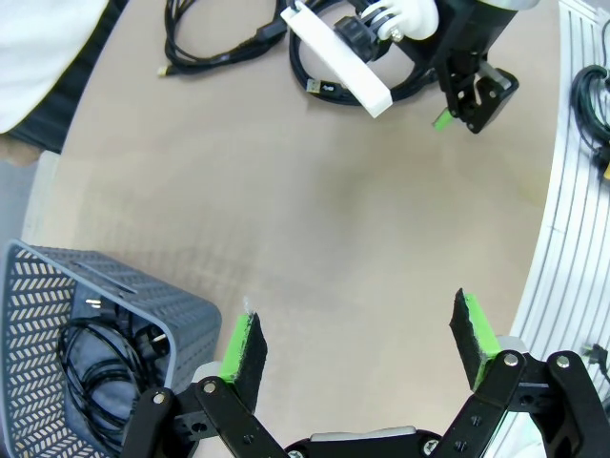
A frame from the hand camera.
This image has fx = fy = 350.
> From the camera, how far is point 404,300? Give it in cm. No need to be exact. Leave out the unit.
33
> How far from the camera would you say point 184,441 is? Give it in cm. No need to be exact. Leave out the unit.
9
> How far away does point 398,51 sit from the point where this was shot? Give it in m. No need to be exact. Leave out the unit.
0.34
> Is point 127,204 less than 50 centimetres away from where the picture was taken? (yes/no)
yes
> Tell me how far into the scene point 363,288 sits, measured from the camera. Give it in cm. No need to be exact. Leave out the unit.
34
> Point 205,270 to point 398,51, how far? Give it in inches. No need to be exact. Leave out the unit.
13
